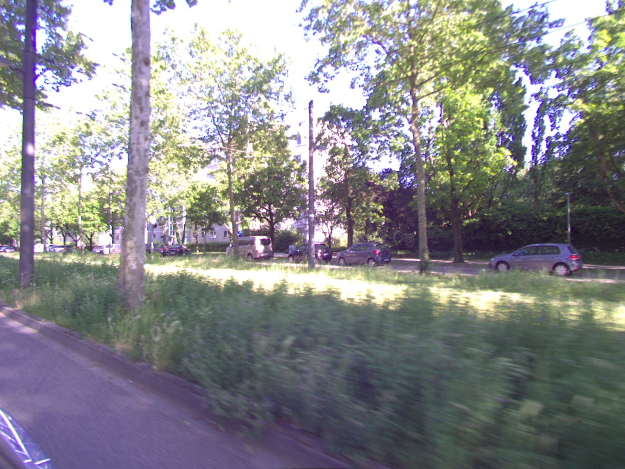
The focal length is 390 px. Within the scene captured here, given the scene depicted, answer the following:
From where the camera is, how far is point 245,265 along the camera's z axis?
738 inches

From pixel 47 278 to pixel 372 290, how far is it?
7.97 meters

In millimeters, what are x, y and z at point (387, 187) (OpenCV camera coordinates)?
(6338, -3918, 32874)

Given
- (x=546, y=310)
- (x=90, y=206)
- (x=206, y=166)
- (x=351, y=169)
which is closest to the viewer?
(x=546, y=310)

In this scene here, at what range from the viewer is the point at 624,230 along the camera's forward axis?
80.2 feet

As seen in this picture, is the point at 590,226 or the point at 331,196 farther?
the point at 331,196

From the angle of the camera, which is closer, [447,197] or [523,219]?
[447,197]

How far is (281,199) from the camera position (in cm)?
3434

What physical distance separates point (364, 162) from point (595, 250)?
17373 millimetres

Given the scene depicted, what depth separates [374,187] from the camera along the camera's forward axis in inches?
1451

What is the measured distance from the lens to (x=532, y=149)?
28833 mm

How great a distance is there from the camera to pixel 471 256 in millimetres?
30257

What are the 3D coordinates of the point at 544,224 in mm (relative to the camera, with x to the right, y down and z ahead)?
(16411, -726, 27256)

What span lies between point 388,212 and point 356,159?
1116cm

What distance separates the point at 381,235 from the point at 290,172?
10.4m

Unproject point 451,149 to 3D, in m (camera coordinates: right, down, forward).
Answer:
(8.33, -4.93, 23.15)

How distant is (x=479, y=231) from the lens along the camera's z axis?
1196 inches

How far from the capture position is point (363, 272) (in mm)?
14614

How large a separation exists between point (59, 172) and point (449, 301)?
43.6 meters

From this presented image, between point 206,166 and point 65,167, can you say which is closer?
point 206,166

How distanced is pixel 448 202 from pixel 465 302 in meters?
17.2

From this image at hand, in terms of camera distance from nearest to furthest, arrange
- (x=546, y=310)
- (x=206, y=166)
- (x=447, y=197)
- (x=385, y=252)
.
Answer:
(x=546, y=310), (x=447, y=197), (x=385, y=252), (x=206, y=166)

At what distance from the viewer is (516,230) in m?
28.5
